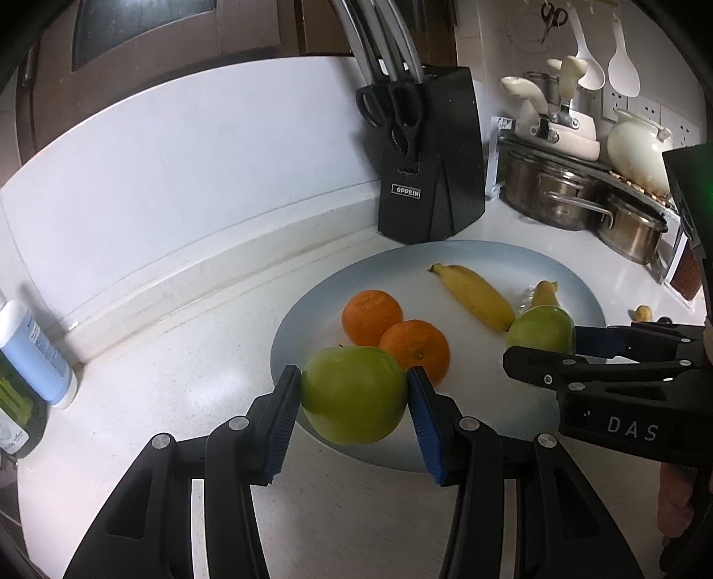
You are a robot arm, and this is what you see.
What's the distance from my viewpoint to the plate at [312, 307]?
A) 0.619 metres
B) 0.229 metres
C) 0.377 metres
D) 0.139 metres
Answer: B
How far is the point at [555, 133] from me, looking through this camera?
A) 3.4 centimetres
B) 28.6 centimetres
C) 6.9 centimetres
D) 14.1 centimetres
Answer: B
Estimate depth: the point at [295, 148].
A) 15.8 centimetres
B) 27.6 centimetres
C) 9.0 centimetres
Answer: B
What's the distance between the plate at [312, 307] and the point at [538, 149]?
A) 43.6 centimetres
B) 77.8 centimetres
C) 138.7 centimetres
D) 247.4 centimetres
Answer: A
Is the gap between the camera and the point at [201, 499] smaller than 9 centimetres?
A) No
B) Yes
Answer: A
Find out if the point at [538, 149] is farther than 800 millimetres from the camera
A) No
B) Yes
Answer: A
